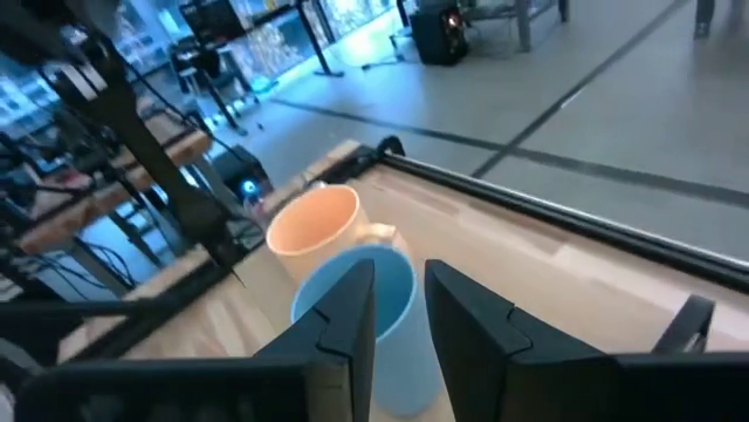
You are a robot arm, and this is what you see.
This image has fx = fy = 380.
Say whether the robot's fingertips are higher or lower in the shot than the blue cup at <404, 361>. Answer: higher
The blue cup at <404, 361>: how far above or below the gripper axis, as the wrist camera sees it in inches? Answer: 3.7 inches down
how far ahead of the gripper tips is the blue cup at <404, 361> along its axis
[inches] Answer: 2.7 inches
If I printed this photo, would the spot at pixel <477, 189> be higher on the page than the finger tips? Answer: yes
